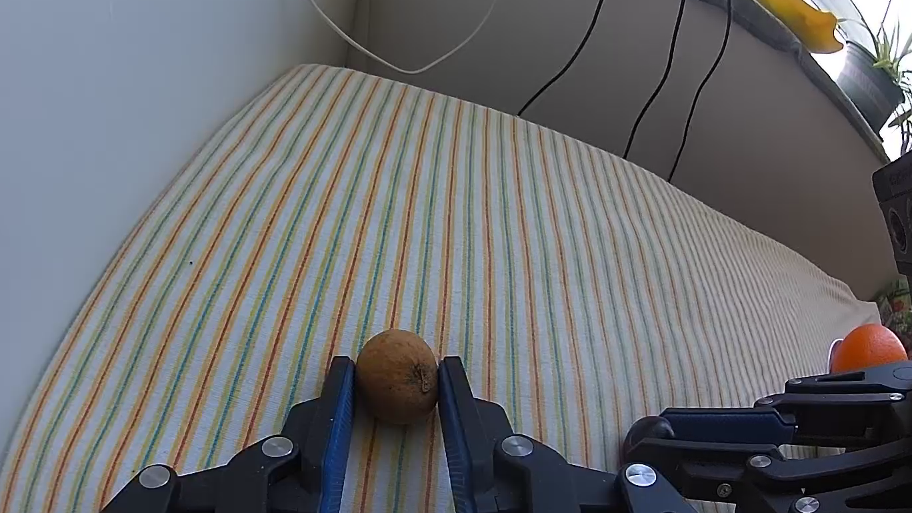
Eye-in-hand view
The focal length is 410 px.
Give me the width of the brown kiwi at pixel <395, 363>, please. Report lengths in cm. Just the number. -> 2
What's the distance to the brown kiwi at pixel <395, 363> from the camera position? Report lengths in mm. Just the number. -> 109
